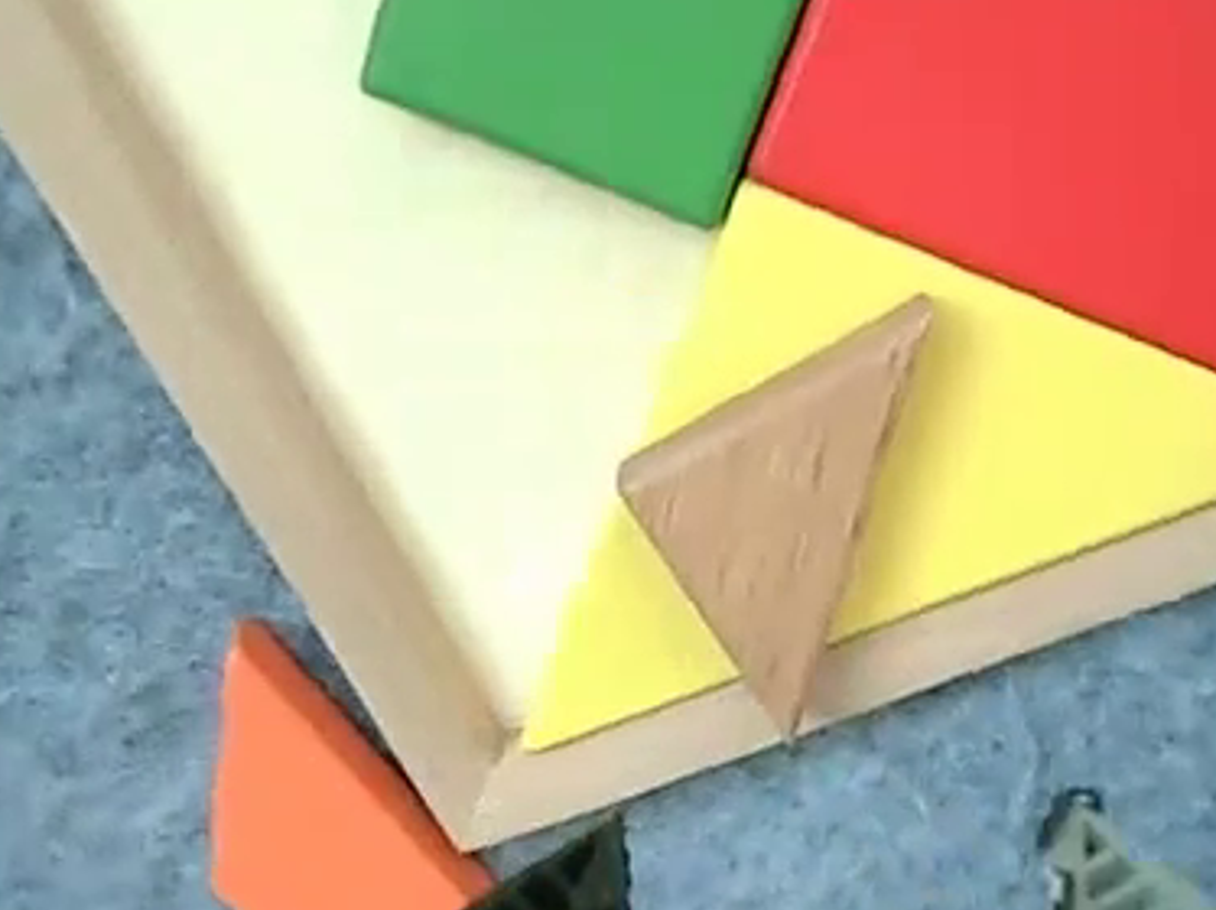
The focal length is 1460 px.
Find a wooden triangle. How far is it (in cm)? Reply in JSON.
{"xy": [778, 495], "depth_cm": 14.2}
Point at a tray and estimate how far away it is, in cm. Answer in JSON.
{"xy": [1038, 615], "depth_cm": 16.0}
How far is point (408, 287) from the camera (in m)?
0.151
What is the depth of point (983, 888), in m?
0.185
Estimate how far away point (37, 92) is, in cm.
13.8
